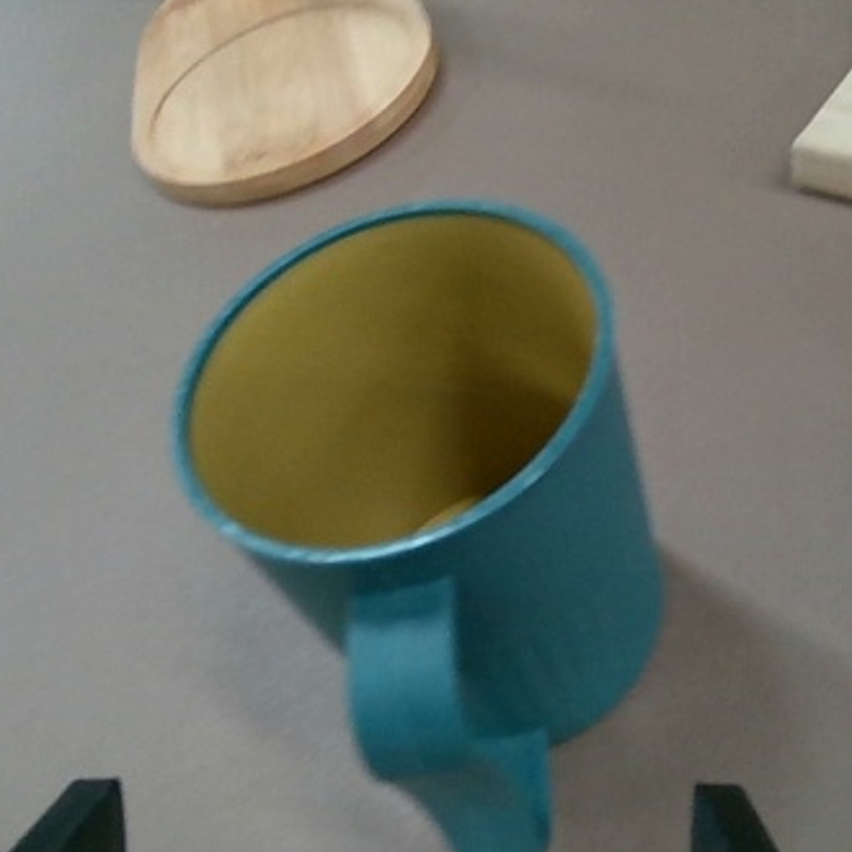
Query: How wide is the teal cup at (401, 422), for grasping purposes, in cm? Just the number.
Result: 7
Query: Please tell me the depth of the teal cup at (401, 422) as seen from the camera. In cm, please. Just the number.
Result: 24
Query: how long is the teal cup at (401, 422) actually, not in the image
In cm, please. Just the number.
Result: 12
